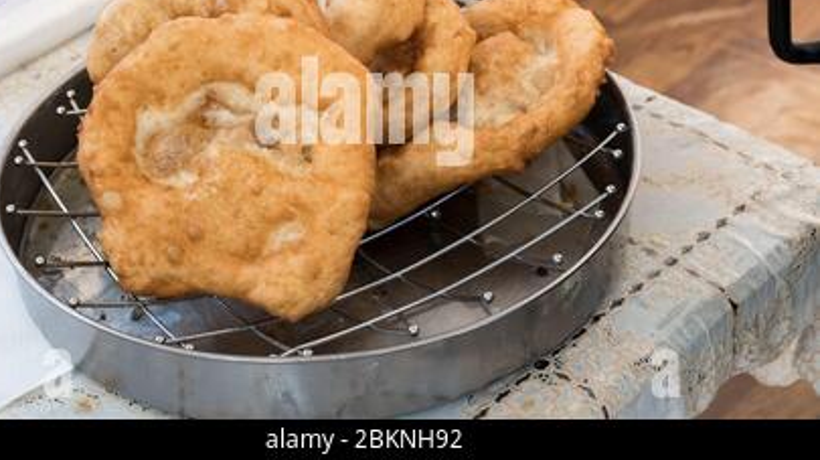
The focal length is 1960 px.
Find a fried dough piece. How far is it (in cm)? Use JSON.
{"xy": [225, 169], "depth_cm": 103.4}
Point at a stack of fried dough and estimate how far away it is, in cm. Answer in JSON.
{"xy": [278, 23], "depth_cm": 103.6}
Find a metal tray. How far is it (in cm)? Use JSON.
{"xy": [387, 309], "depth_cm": 108.1}
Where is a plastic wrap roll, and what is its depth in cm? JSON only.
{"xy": [67, 5], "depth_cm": 141.6}
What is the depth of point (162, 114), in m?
1.054
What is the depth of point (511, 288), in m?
1.091
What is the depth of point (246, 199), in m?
1.030
